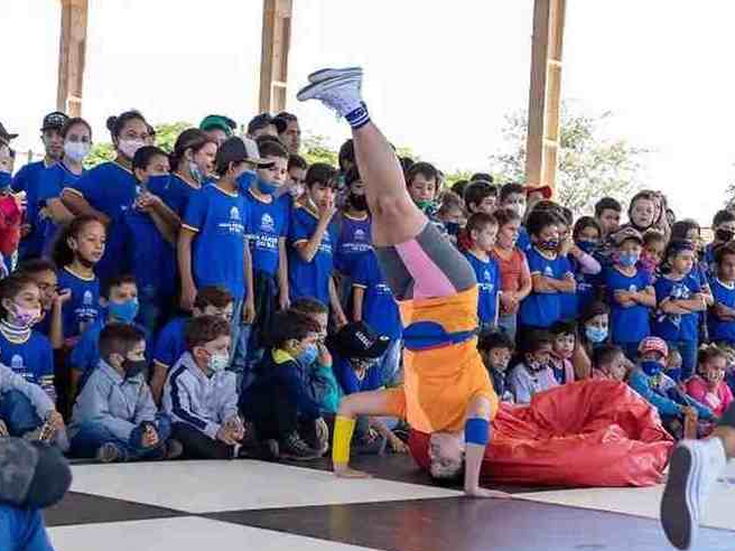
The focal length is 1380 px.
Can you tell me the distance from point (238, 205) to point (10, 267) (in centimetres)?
106

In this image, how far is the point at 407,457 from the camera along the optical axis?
21.2 feet

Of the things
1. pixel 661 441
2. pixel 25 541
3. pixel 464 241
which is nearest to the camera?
pixel 25 541

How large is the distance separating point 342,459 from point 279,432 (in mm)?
777

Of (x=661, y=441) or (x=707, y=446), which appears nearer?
(x=707, y=446)

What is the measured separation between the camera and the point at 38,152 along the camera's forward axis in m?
10.2

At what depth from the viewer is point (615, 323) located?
7941mm

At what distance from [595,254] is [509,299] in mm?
961

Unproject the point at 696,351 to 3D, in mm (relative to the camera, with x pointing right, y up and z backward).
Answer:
(2005, -461, -8355)

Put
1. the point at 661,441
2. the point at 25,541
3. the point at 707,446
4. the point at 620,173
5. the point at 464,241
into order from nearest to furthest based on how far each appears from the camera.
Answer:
the point at 25,541 → the point at 707,446 → the point at 661,441 → the point at 464,241 → the point at 620,173

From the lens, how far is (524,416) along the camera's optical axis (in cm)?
635

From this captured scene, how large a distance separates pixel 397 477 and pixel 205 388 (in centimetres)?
96

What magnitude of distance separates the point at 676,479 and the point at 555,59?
8446 millimetres

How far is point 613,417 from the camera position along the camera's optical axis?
621cm

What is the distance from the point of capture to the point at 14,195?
20.6ft

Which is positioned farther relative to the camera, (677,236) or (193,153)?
(677,236)

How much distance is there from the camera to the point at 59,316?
19.7 feet

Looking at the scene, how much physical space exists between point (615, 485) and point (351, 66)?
2102 millimetres

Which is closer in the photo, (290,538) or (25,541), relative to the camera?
(25,541)

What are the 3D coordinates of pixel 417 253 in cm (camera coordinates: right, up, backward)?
(18, 8, -499)

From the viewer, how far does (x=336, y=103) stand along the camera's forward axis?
4740mm

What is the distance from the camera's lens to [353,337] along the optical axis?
6.66 m

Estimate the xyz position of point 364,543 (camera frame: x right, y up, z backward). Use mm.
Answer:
(-8, -752, -3872)
